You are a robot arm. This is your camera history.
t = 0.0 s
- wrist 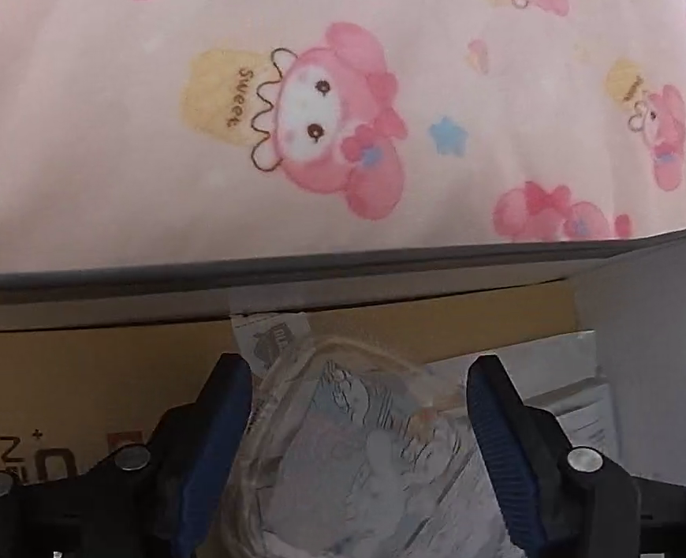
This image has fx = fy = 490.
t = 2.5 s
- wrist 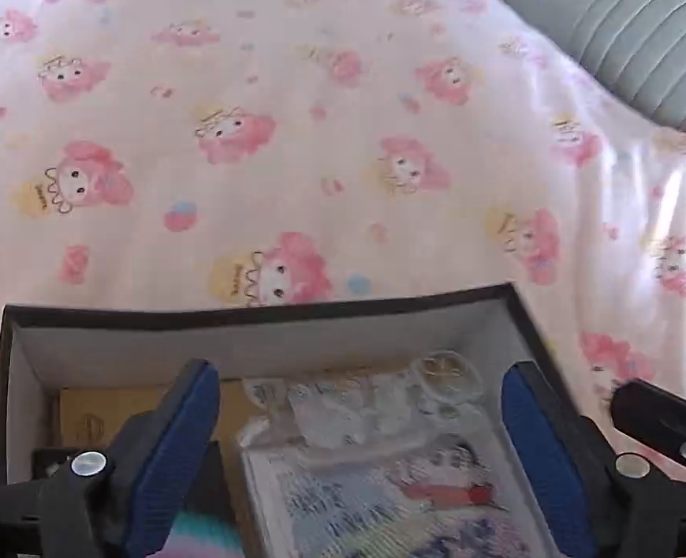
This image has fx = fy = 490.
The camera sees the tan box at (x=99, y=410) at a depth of 25.1 cm.
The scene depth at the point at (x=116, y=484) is 7.3 cm.
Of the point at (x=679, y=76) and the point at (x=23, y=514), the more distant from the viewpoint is the point at (x=679, y=76).
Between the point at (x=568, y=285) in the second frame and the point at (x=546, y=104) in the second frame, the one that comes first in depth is the point at (x=568, y=285) in the second frame.
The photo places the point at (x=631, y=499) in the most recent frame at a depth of 6.5 cm.
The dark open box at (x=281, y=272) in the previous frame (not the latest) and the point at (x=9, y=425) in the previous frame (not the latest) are 10.4 cm apart.
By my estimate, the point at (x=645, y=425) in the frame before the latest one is 18.2 cm from the camera.
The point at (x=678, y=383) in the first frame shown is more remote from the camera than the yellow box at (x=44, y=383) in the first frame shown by 4.8 cm.
